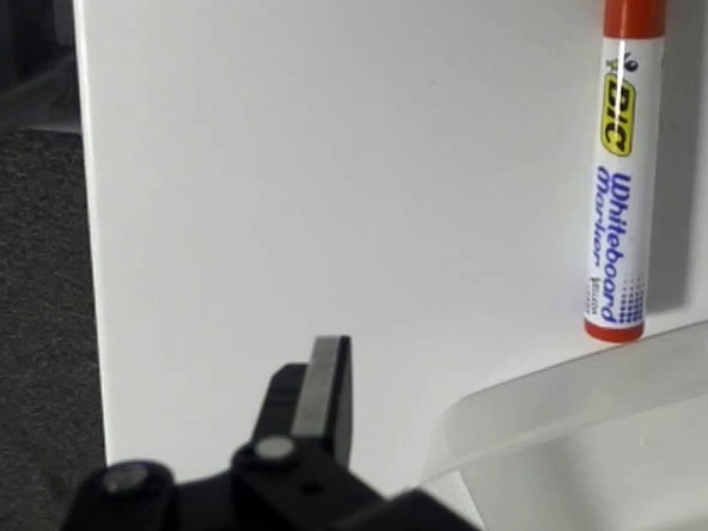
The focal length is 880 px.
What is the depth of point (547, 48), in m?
0.261
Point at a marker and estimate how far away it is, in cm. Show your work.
Location: (629, 117)
Edge pixels: (599, 115), (659, 119)
Size in the image = √((659 − 599)² + (119 − 115)²) = 60 px
Actual size ≈ 1.7 cm
Distance from the camera = focal length × actual size ÷ size in the image = 880 × 1.7 ÷ 60 = 24.9 cm
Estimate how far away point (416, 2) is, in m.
0.256
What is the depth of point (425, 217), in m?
0.285
